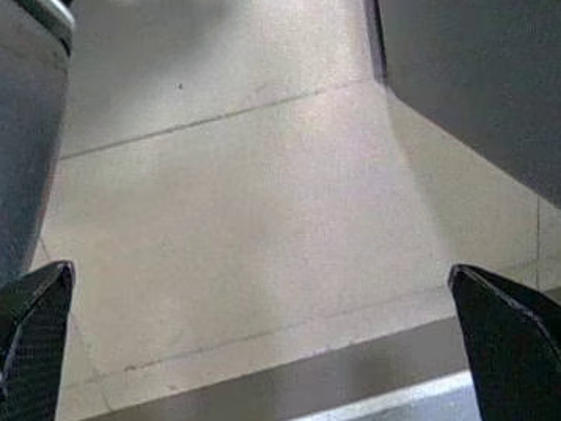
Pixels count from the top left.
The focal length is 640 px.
[request] depth check: point column 205, row 325 vs point column 137, row 104, which is farther
Use a full sentence.
[reply] Comparing point column 137, row 104 and point column 205, row 325, the more distant object is point column 205, row 325.
[request] I want to know how far the tiled floor at pixel column 227, row 194 is from the camera. Give it in cm. Use a full sentence.
[reply] From the lens, the tiled floor at pixel column 227, row 194 is about 70.4cm away.
[request] Distance of point column 373, row 186 from the lens? Give it in cm. Tell me briefly.
[reply] Point column 373, row 186 lies at roughly 72.9cm from the camera.
[request] i need the depth for point column 398, row 401
Give it in cm. Use a full sentence.
[reply] The z-distance from the camera to point column 398, row 401 is 78.0cm.
